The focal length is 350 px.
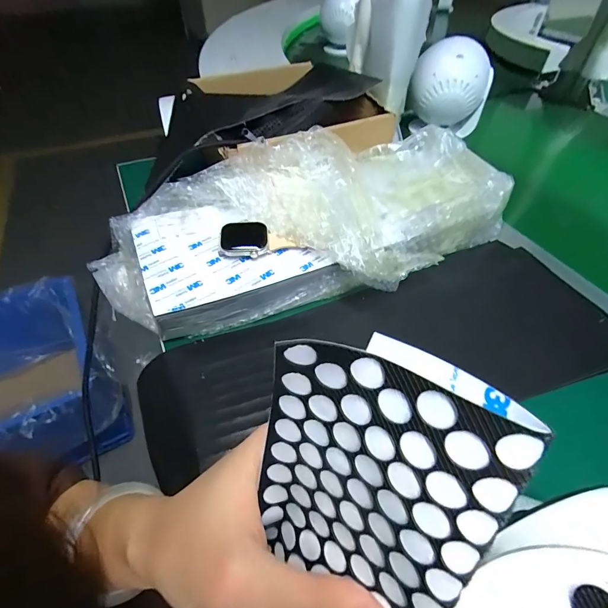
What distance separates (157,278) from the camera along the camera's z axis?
28.1 centimetres

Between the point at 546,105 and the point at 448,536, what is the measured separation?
0.867 meters

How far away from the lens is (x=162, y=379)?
0.943 ft

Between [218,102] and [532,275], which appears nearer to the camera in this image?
[532,275]

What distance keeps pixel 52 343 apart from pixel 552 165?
137.1cm

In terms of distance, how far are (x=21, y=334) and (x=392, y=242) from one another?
1108 millimetres

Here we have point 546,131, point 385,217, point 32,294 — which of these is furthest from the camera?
point 32,294

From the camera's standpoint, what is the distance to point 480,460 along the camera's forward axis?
82 mm

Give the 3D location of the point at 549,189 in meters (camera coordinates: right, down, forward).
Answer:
(0.519, -0.242, 0.736)

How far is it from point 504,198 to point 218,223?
0.879 ft

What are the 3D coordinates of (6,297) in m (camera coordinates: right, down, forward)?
(-0.790, -0.017, 0.923)

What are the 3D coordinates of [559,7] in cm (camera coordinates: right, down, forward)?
(82.3, -95.7, 112.1)

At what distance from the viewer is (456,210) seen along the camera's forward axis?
0.311 m

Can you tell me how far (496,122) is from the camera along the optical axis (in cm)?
68.2

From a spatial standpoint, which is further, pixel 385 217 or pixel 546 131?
pixel 546 131

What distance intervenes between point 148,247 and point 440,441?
0.942 feet

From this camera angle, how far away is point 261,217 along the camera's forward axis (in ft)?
1.021

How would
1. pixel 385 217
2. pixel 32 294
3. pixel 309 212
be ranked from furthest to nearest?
pixel 32 294 → pixel 385 217 → pixel 309 212

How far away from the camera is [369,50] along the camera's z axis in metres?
0.461

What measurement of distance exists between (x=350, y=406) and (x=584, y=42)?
2.783 ft

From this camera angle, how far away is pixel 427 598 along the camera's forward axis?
0.096 meters

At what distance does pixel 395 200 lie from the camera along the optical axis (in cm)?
34.9

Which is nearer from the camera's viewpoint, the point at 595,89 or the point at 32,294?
the point at 595,89
